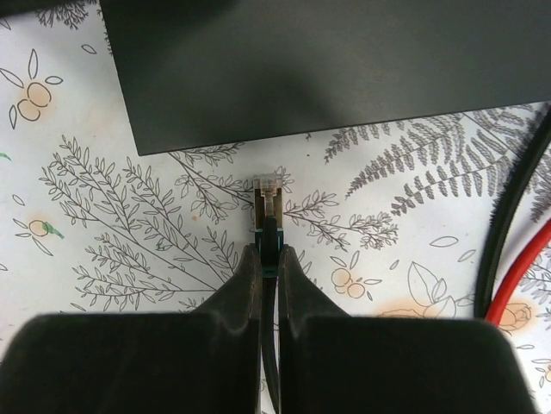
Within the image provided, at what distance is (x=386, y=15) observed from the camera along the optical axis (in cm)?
10.4

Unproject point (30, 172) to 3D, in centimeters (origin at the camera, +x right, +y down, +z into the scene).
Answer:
(-10.6, -1.7, 14.4)

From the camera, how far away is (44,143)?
0.141 m

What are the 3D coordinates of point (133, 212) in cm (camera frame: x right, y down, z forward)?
(-6.3, 0.1, 15.0)

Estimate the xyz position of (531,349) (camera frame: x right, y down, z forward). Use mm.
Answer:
(131, 71, 172)

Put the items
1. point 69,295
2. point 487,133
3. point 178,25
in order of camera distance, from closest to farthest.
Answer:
point 178,25 < point 487,133 < point 69,295

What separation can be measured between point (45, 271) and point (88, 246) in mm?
27

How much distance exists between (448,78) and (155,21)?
0.313ft

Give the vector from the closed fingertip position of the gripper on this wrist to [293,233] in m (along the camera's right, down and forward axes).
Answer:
(0.009, -0.009, 0.003)

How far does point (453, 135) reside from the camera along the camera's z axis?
0.139 m

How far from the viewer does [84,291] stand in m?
0.162

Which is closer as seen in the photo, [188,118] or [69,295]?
[188,118]

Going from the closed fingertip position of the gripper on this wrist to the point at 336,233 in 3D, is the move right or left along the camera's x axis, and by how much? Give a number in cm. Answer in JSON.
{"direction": "right", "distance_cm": 2.9}

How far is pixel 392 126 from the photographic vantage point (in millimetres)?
138

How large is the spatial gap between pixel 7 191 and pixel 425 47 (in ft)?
0.578

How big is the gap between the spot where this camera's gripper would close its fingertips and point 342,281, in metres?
0.037

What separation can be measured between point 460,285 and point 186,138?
141 mm

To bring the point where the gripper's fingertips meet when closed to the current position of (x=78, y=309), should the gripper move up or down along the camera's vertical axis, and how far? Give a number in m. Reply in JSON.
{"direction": "down", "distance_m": 0.029}

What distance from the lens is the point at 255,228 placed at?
0.139 meters

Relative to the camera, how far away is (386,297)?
16.3 cm

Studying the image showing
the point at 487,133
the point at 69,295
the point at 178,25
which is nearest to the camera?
the point at 178,25

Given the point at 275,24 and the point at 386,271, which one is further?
the point at 386,271

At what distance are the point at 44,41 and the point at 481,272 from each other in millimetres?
209

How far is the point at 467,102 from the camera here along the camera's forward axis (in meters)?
0.112

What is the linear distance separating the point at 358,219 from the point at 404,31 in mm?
75

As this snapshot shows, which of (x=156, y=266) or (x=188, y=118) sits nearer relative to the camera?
(x=188, y=118)

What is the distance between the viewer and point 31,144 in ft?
0.462
